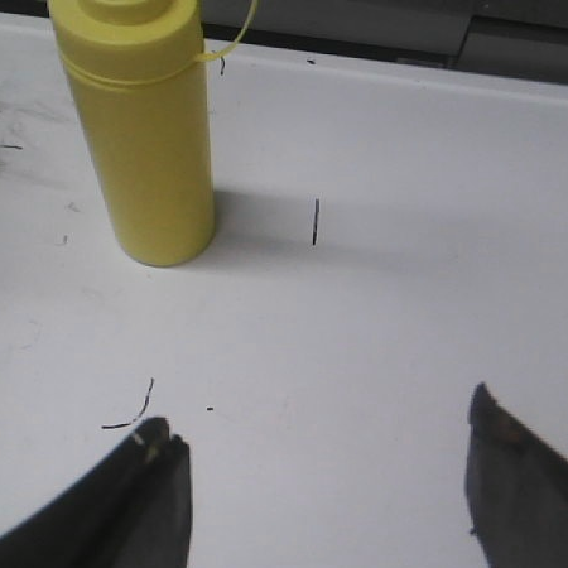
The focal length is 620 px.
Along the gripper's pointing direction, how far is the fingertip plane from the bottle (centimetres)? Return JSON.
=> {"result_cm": 17.0}
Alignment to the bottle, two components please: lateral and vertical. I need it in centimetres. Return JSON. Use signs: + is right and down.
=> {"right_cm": -7.7, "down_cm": -6.9}
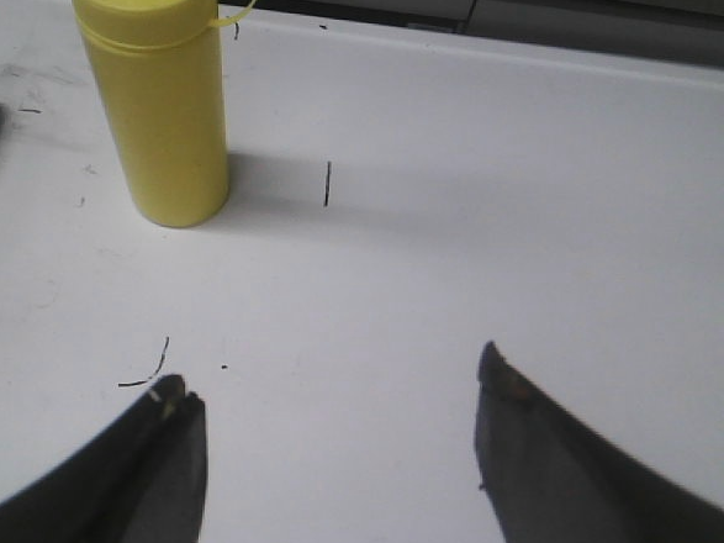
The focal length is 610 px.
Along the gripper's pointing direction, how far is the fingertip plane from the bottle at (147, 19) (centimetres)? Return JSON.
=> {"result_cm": 16.9}
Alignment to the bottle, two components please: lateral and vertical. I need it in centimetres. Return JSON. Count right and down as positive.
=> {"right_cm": -7.7, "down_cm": -7.1}
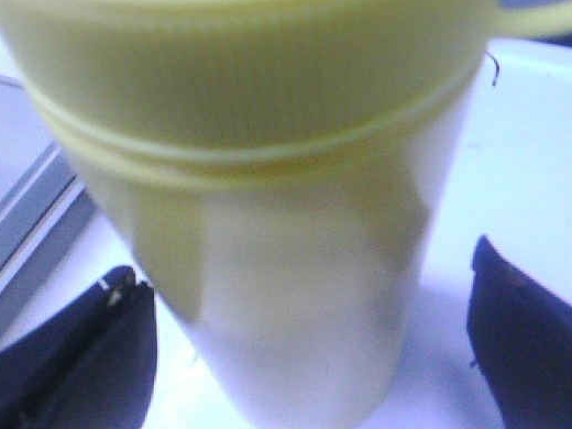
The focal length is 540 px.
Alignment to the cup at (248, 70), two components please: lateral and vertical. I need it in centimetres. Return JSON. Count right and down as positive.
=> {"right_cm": -0.9, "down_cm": -5.5}
